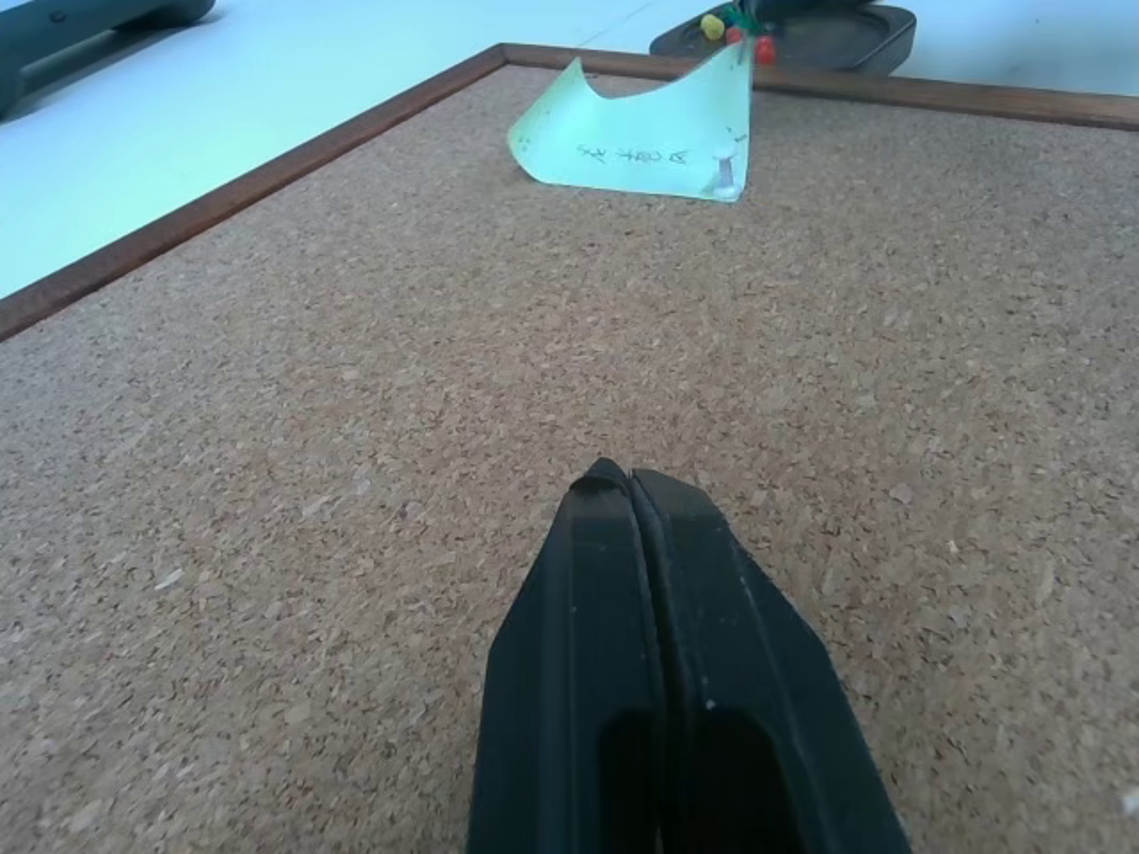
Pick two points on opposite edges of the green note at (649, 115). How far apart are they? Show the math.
True size ≈ 6.7 cm
Opposite edges: (528, 111), (749, 120)
Size in pixels = sqrt((749 - 528)^2 + (120 - 111)^2) = 221 px
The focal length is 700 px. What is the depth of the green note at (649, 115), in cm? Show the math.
Distance = focal length * true size / size in pixels = 700 * 6.7 / 221 = 21.2 cm
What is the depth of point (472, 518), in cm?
11.8
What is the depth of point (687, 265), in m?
0.166
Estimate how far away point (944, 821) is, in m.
0.079
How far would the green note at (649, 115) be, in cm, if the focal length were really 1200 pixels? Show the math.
Distance = focal length * true size / size in pixels = 1200 * 6.7 / 221 = 36.4 cm
